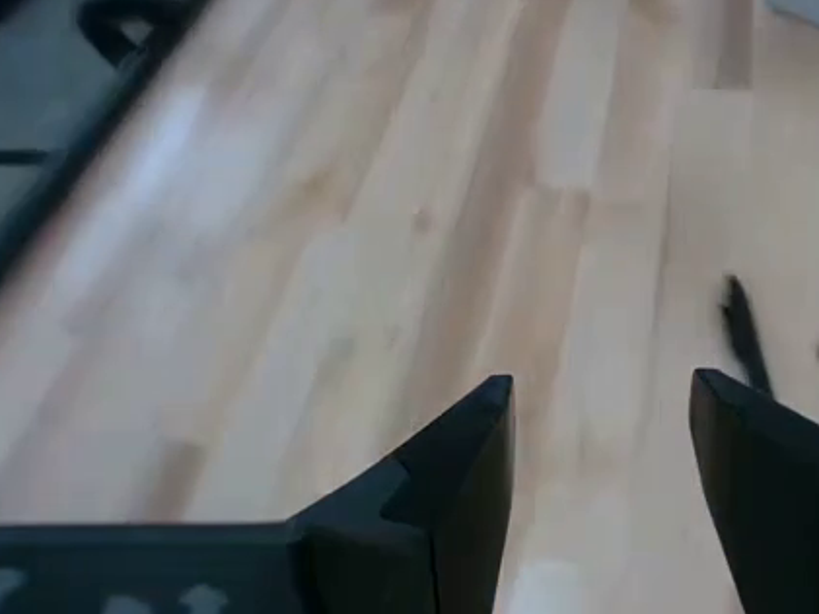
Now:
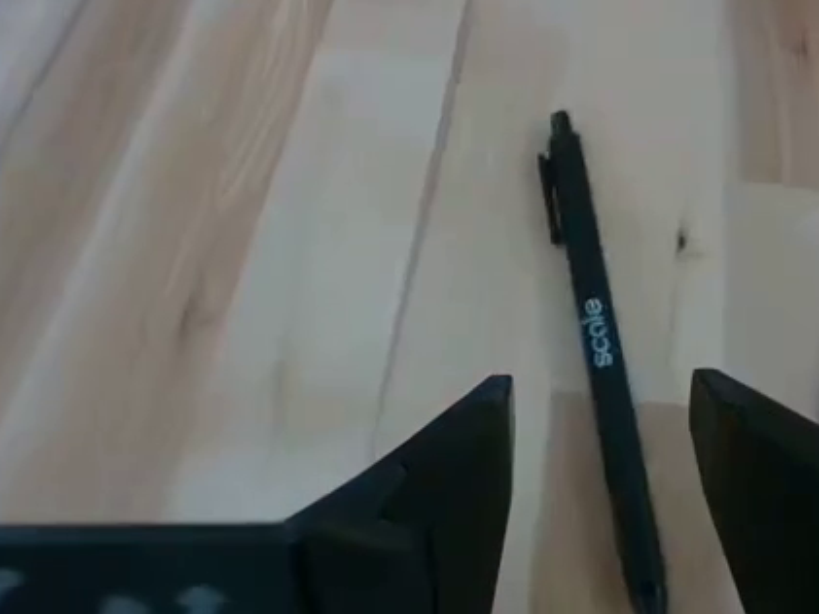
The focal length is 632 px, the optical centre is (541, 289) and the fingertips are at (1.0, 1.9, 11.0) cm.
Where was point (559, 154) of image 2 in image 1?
[733, 303]
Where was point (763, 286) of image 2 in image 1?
out of view
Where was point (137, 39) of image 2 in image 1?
[485, 255]
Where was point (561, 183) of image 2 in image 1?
[735, 323]
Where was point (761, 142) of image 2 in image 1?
out of view
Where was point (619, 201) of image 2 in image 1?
[775, 329]
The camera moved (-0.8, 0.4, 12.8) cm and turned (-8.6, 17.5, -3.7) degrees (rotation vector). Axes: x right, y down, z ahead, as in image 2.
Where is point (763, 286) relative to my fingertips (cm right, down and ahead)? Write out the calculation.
In image 1: out of view, so can't triangulate
Depth ≈ 18.5 cm
Right of the camera = (x − centre x) × depth / focal length = (763 − 541) × 18.5 / 632 = 6.5 cm
Down from the camera = (y − centre y) × depth / focal length = (286 − 289) × 18.5 / 632 = -0.1 cm
From the fingertips = (right, down, depth) − fingertips = (6.5, -0.1, 18.5) − (1.0, 1.9, 11.0) = (5.5, -2.0, 7.5) cm
Would the fingertips close on that exact spot? no
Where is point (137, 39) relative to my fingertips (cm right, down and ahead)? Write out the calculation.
In image 1: (485, 255)
Lens distortion: small
Corrected for the turn = (485, 255) rotated by (8.6, -17.5, 3.7) degrees = (281, 140)
Shift in x = 281 − 137 = 144 px
Pixels from centre = 281 − 541 = -260 px
Depth = (focal length × move right − pixels from centre × move ahead) / shift = (632 × (-0.8) − (-260) × 12.8) / 144 = (-505.6 − (-3328)) / 144 = 2822.4 / 144 = 19.6 cm
Right of the camera ≈ -12.7 cm
Down from the camera ≈ -7.9 cm
From the fingertips = (right, down, depth) − fingertips = (-12.7, -7.9, 19.6) − (1.0, 1.9, 11.0) = (-13.7, -9.8, 8.6) cm
Would the fingertips close on that exact spot? no
